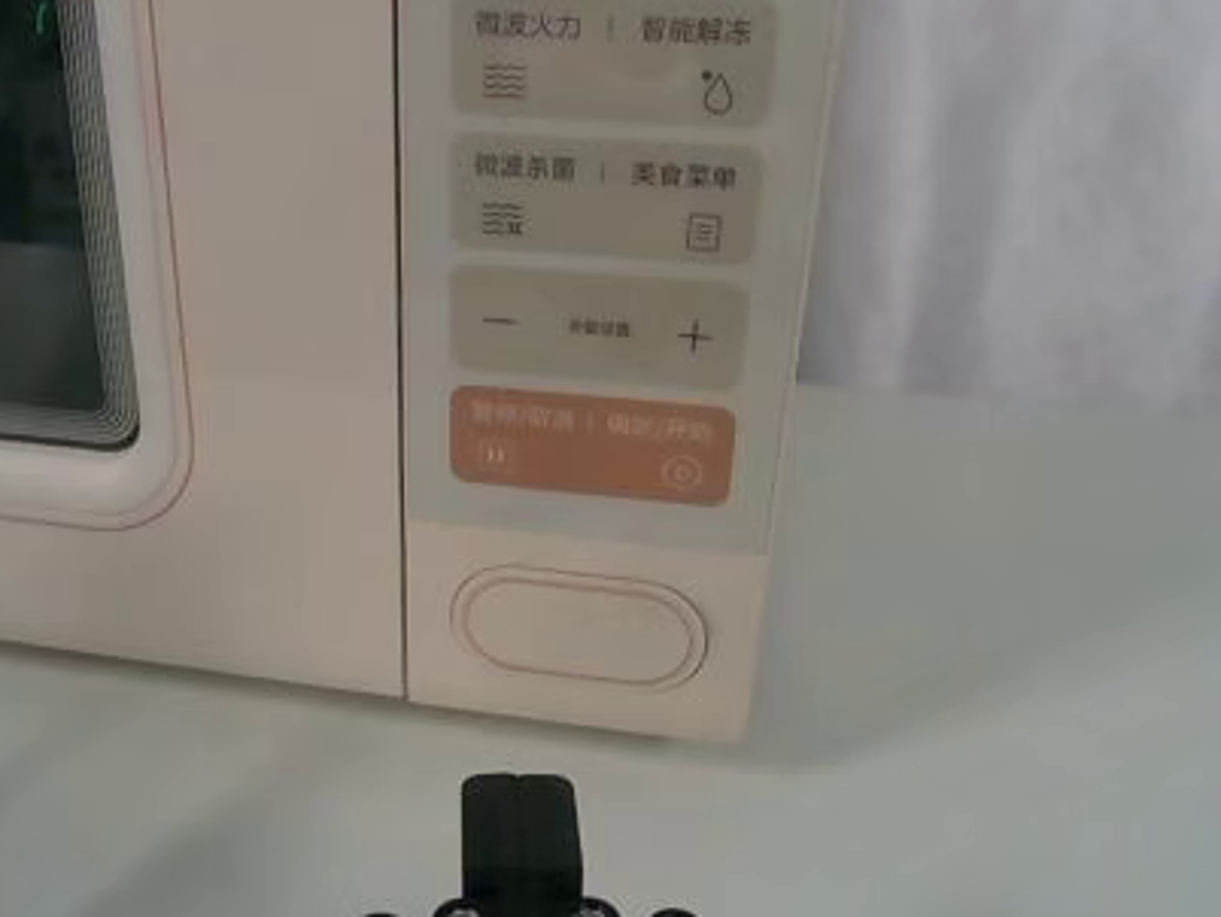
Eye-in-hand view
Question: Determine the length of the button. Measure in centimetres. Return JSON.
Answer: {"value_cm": 5.6}

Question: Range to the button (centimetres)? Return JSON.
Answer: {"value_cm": 26.9}

